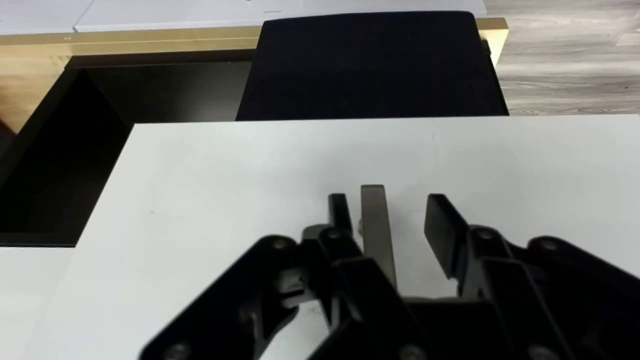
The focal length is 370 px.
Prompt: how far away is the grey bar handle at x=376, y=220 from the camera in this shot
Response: Approx. 16.7 centimetres.

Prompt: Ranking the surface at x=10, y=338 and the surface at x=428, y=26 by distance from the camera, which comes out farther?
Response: The surface at x=428, y=26.

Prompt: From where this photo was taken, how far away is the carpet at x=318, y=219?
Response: No carpet in view.

